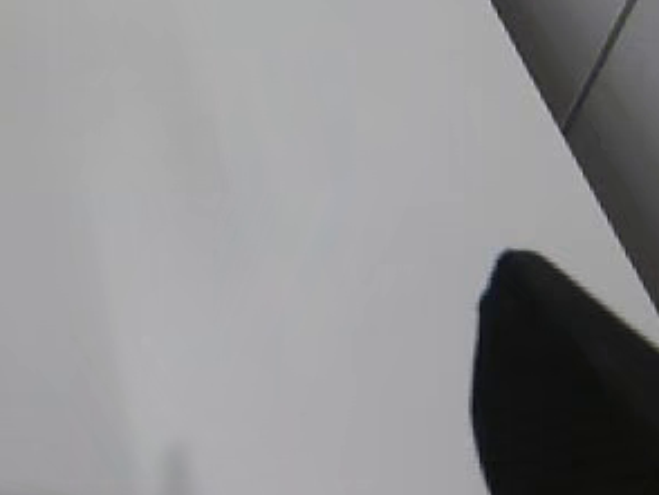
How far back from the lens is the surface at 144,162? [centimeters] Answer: 40.8 cm
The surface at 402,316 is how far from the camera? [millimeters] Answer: 391 mm
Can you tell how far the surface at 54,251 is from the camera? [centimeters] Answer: 38.3 cm
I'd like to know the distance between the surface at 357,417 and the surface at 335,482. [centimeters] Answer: 2.3 cm
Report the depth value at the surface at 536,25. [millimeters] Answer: 520 mm
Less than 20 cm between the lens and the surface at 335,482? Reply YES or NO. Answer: NO
